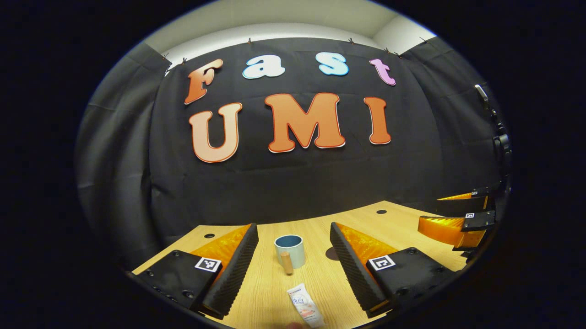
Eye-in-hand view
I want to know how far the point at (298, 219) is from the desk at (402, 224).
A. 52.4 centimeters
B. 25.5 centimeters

A

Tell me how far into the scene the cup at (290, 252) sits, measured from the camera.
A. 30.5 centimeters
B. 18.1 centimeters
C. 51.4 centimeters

A

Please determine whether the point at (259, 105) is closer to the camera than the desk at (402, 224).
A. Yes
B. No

B

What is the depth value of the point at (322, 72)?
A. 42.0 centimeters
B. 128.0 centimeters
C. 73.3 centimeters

C

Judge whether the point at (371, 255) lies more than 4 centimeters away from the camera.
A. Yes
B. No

A

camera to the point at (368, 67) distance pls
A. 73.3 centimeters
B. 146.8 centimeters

A

